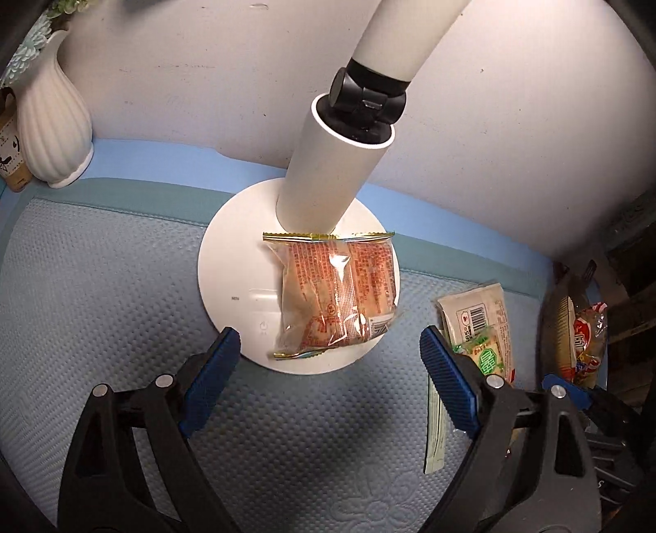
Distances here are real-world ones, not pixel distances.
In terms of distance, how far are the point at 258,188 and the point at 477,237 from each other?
259 millimetres

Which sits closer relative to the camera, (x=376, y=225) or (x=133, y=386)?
(x=133, y=386)

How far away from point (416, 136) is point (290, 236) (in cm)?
14.2

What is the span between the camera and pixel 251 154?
0.22 m

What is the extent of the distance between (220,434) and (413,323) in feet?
0.56

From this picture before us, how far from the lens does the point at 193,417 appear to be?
2.38 inches

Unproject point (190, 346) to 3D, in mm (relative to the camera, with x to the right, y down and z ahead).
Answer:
(-90, 54, 141)

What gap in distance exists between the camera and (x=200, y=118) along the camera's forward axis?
0.578ft

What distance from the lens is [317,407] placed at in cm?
15.2

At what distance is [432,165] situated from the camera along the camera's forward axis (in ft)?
0.71

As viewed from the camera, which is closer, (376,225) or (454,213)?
(376,225)

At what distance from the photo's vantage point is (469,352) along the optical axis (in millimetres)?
165

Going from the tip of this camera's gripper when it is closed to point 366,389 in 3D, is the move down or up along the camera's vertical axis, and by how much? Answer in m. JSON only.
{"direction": "down", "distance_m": 0.058}

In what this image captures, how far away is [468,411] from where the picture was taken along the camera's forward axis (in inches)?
2.40

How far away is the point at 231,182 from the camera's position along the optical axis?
0.653 feet

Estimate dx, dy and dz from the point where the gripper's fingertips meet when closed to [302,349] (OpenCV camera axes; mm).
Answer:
(-13, 12, 1)

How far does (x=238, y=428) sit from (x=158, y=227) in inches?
6.06

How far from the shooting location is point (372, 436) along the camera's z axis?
154 mm

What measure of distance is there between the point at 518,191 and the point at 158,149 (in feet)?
1.28

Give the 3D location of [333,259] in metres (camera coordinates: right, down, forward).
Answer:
(0.003, -0.002, 0.140)

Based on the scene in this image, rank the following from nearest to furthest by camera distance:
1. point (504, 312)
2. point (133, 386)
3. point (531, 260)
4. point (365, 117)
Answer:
point (365, 117), point (133, 386), point (504, 312), point (531, 260)

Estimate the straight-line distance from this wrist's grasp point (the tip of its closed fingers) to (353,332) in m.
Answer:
0.01

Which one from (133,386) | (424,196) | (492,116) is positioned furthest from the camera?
(424,196)

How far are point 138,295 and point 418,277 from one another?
0.23 meters

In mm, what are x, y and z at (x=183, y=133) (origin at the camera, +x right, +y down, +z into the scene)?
(-137, -124, 188)

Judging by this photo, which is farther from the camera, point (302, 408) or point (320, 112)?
point (302, 408)

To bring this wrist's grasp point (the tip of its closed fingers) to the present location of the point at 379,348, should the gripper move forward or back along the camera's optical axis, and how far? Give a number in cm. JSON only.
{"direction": "forward", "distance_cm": 5.2}
